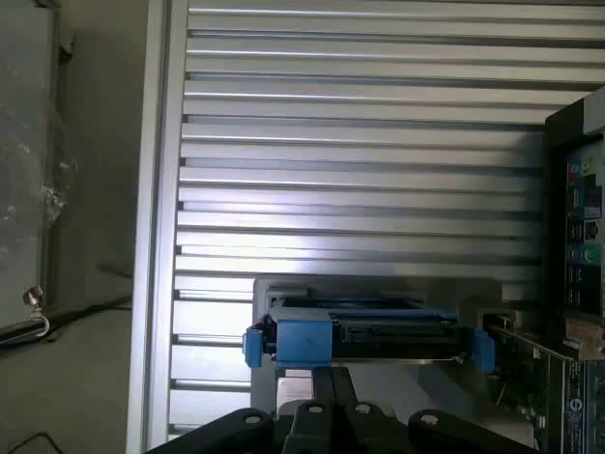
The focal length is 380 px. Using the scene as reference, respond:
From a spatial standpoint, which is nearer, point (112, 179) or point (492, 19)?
point (492, 19)

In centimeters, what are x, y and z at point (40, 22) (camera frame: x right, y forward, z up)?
(-79.6, 114.7, 62.0)

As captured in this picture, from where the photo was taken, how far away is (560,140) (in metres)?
0.310

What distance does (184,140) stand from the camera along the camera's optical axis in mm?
350

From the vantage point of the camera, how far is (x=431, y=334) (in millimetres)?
184

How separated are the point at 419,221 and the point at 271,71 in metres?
0.191

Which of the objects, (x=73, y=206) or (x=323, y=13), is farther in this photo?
(x=73, y=206)

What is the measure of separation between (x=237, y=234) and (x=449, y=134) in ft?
0.687

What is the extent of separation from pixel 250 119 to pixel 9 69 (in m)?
1.185

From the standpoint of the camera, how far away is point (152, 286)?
342mm

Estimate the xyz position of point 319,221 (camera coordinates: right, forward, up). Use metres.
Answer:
(0.015, 0.338, 0.005)

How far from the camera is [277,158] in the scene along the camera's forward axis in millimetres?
343

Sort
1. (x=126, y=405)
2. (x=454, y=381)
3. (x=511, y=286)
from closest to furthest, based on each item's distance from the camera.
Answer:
(x=454, y=381) → (x=511, y=286) → (x=126, y=405)

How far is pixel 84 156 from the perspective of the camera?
121.9 centimetres

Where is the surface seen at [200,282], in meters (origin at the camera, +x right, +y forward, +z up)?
(-0.091, 0.338, -0.050)

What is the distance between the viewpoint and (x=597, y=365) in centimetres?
30.6

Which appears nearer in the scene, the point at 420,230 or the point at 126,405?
the point at 420,230

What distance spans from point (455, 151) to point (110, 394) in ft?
4.117

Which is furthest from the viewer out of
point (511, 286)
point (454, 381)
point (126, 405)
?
point (126, 405)

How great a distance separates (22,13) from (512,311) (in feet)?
4.930

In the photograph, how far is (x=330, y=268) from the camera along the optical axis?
1.099ft

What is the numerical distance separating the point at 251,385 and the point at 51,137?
107.8cm

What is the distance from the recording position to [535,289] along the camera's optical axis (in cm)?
33.2
